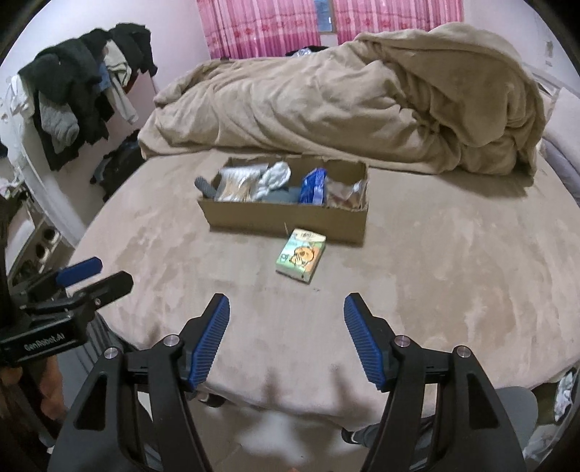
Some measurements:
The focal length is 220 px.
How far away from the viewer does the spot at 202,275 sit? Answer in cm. 31.3 cm
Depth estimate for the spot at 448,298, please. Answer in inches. 9.3 in
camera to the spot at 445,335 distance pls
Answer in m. 0.210 m
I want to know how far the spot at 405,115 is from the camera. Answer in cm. 36.0 cm
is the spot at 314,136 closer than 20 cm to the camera no
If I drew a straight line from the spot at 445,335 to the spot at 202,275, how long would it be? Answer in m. 0.348 m
